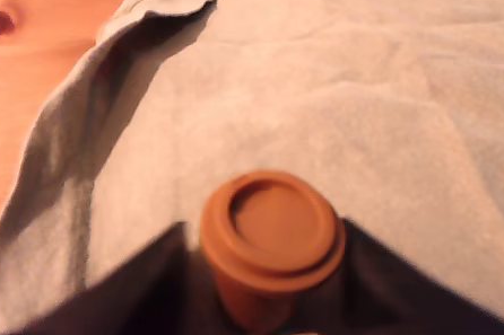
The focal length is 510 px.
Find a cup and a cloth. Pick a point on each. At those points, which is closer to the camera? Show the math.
Cup: at (272, 236), depth ≈ 10.2 cm
Cloth: at (388, 47), depth ≈ 20.5 cm
Compare the depths: 10.2 < 20.5
Closer: cup
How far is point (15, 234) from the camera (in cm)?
13.2
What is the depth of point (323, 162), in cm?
15.7
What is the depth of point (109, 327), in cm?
7.9
